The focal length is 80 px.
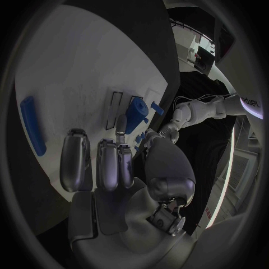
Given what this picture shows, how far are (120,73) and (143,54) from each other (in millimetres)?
55

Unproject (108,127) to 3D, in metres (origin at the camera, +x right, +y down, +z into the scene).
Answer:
(-0.041, -0.009, 0.126)

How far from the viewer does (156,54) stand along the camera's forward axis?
0.414 feet

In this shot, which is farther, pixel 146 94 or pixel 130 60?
pixel 146 94

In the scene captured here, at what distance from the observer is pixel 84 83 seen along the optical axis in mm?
68

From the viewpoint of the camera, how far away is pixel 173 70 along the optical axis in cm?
25.1

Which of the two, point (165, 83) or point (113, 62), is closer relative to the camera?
point (113, 62)

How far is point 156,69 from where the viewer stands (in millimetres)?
156

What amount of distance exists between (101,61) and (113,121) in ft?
0.257

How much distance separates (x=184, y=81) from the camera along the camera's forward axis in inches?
38.37

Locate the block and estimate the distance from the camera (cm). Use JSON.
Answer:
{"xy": [136, 112], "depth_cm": 11.6}

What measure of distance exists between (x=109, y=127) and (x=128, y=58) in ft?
0.315

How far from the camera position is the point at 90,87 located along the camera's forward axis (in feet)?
0.247

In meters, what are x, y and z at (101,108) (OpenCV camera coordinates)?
(-0.048, -0.031, 0.105)

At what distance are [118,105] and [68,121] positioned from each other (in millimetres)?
74

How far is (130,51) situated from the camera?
86 millimetres

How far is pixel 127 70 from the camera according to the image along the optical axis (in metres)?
0.104

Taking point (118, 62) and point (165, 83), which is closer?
point (118, 62)

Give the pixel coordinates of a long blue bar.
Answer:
[32,125]
